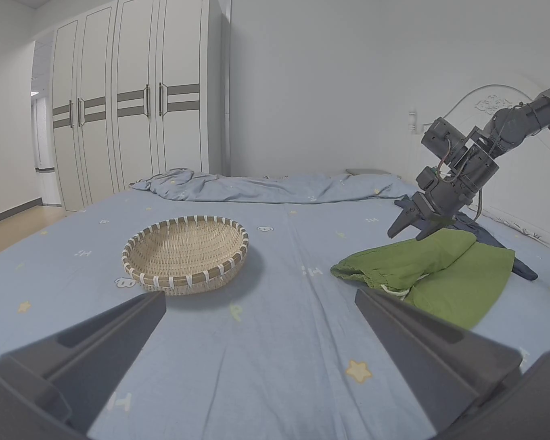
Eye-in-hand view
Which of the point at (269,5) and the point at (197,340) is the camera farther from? point at (269,5)
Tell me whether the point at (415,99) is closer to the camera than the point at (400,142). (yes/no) Yes
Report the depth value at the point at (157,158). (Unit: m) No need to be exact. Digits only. 1.3
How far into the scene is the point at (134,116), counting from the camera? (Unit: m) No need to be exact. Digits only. 1.2
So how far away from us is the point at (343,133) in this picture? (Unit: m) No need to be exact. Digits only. 1.8
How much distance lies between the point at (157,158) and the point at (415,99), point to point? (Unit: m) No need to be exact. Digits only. 2.0
